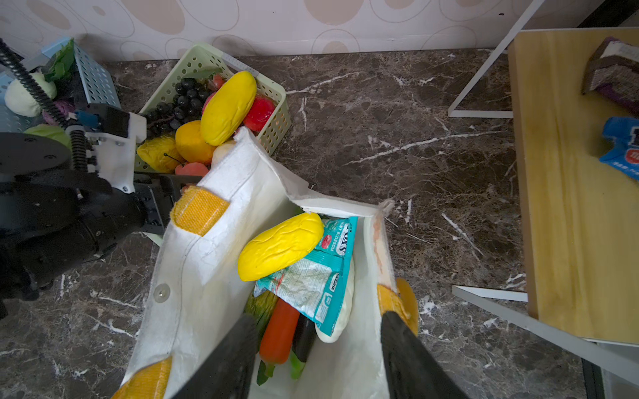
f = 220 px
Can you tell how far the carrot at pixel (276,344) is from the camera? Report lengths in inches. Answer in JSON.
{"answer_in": 11.7}

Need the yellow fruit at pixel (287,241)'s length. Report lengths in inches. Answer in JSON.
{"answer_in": 4.6}

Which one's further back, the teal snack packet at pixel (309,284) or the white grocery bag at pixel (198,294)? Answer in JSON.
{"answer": "teal snack packet"}

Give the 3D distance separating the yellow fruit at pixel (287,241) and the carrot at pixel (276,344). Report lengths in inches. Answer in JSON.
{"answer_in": 5.5}

